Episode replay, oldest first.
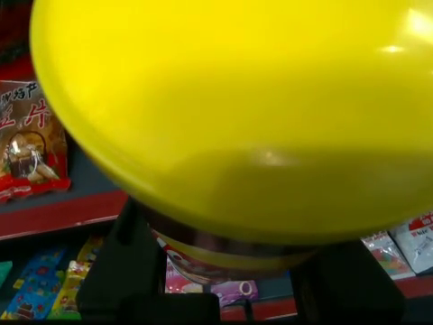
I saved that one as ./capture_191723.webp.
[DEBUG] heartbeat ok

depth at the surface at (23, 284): 30.4 in
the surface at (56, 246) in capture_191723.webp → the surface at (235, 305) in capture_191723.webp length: 21.8 in
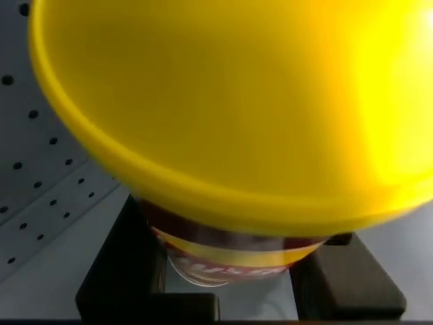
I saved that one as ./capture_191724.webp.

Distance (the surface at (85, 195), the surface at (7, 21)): 5.5 in
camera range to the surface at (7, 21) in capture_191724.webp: 5.8 in
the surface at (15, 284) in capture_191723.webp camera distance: 30.9 in
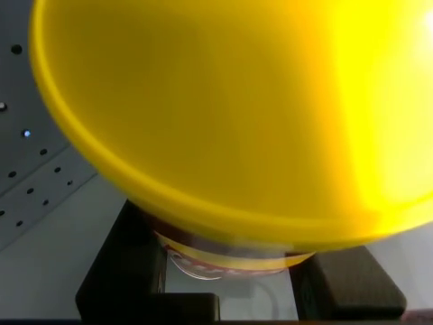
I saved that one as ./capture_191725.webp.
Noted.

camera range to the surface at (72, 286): 8.7 in
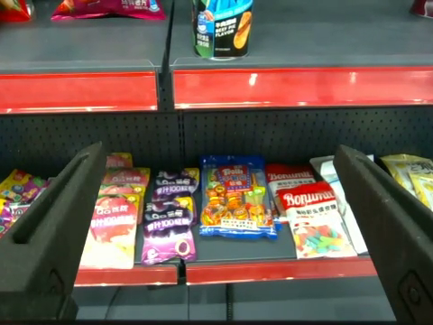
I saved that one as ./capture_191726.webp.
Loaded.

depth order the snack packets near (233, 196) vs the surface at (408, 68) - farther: The snack packets near (233, 196)
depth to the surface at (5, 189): 26.8 in
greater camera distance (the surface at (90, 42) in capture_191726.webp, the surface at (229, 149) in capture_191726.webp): The surface at (229, 149) in capture_191726.webp
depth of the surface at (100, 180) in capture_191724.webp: 9.8 in
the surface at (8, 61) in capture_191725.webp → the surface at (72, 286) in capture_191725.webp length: 6.5 in
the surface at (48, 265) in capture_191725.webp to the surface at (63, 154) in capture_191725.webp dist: 3.6 in
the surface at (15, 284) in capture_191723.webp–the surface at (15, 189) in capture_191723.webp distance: 20.9 in
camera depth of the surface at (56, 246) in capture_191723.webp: 32.9 in
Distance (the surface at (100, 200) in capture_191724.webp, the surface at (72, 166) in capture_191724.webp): 2.0 in
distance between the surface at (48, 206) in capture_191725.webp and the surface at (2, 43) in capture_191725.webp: 5.4 in
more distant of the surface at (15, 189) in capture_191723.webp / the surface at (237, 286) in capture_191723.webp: The surface at (237, 286) in capture_191723.webp
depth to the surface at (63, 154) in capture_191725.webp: 9.2 in
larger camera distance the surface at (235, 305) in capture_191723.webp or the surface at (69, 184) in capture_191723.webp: The surface at (235, 305) in capture_191723.webp
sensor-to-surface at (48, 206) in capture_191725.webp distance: 9.8 in
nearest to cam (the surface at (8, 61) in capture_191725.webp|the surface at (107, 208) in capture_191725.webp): The surface at (8, 61) in capture_191725.webp
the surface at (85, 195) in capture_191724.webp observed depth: 9.6 in
